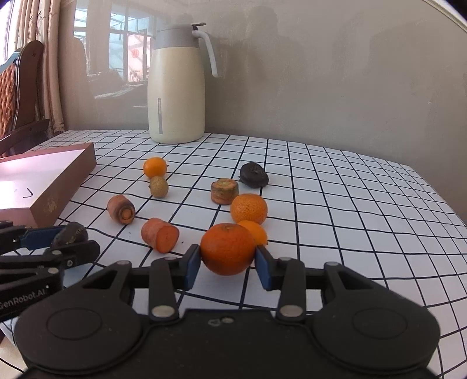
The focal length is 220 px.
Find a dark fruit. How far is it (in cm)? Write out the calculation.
Position in the image: (253, 175)
Endpoints: (239, 175), (267, 175)
Size in the image = 267 - 239 = 28 px
True size ≈ 4.0 cm
Depth = focal length · true size / size in the image = 220 · 4.0 / 28 = 31.4 cm
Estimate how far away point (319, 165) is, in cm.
40.3
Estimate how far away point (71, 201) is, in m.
0.261
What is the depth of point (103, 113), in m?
0.607
